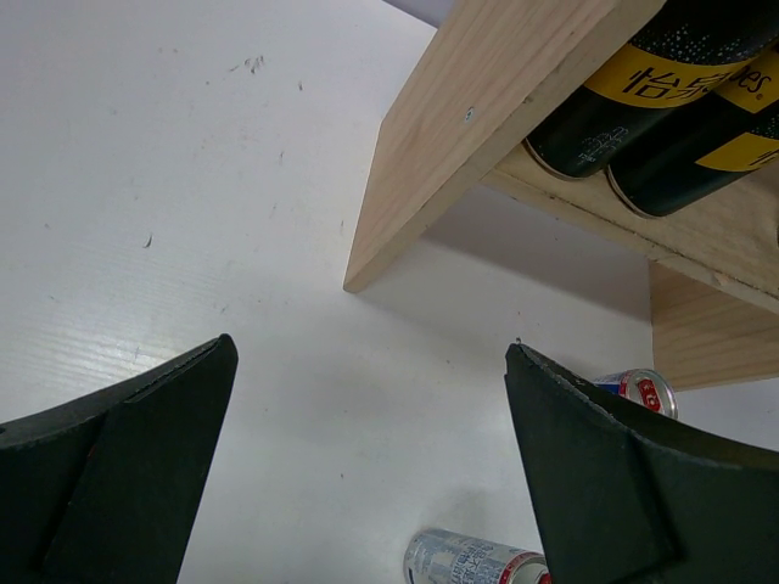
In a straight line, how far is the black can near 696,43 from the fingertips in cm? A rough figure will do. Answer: roughly 17 centimetres
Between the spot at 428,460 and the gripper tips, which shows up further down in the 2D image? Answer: the spot at 428,460
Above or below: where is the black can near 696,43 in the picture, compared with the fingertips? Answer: above
